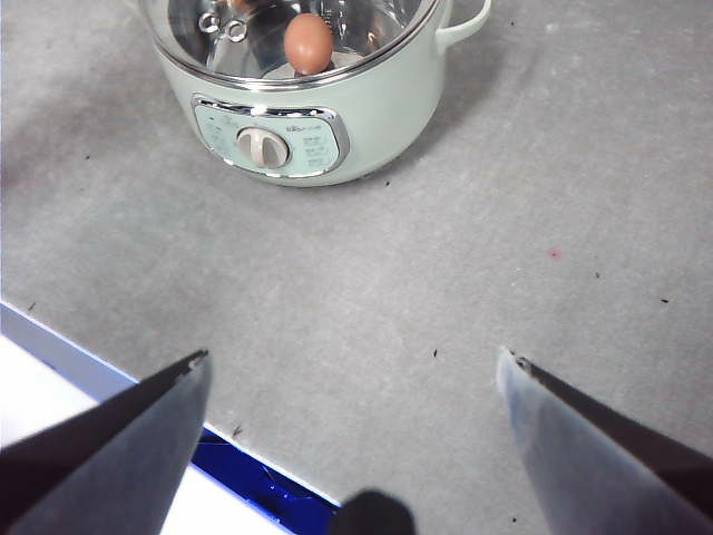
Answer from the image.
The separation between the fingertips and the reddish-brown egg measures 36.5 cm.
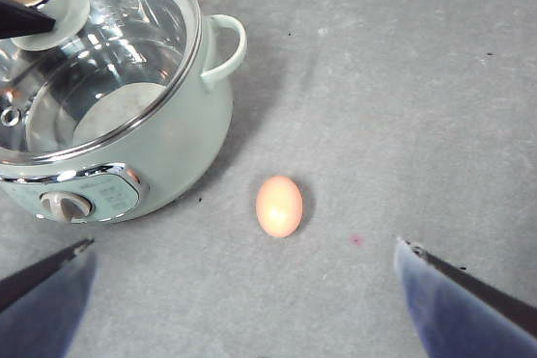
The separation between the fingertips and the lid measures 39.5 cm.
